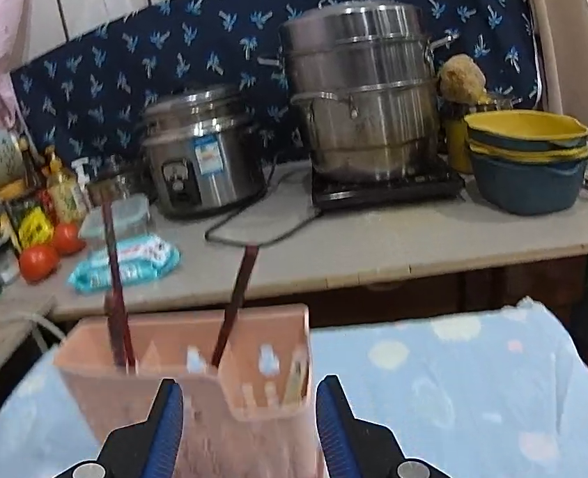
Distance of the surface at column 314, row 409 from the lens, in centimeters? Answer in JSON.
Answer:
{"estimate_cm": 27}
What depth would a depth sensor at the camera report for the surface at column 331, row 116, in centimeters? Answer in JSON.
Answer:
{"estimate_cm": 73}
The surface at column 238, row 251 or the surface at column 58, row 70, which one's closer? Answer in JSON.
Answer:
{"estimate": "surface at column 238, row 251"}
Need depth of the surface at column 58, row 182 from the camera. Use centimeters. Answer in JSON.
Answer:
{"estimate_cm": 97}
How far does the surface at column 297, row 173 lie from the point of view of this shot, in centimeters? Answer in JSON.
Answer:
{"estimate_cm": 110}
